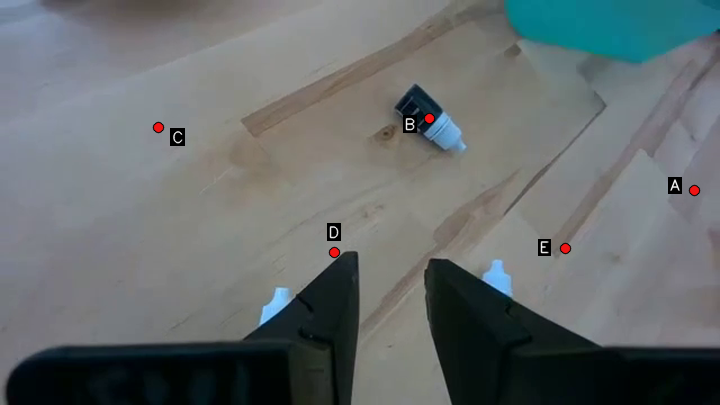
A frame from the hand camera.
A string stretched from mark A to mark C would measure 41 centimetres.
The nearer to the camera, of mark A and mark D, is mark D.
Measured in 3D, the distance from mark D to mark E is 16 centimetres.
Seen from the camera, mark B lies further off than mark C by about 4 centimetres.
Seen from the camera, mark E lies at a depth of 24 centimetres.
